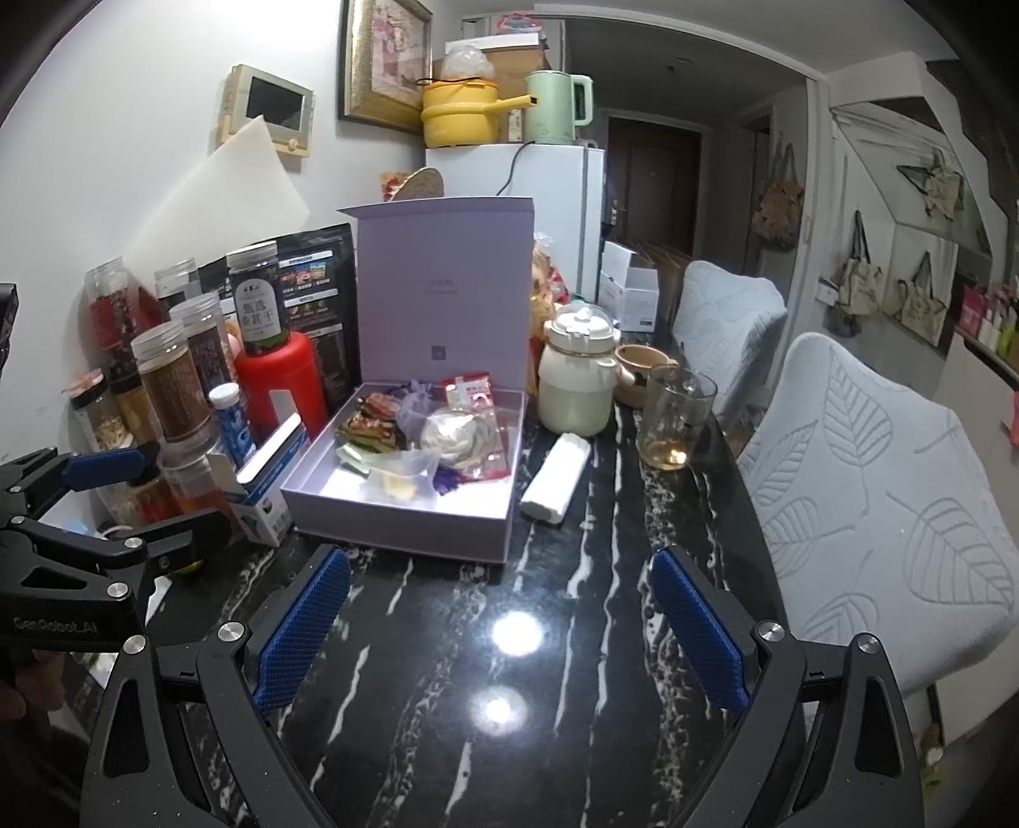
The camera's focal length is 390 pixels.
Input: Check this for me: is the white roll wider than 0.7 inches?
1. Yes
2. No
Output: 1
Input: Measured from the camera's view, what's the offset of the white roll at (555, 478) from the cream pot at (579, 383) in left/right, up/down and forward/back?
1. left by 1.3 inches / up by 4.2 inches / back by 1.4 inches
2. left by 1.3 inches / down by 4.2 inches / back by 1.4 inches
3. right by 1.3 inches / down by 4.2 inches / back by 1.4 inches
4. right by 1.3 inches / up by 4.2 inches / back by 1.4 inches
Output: 2
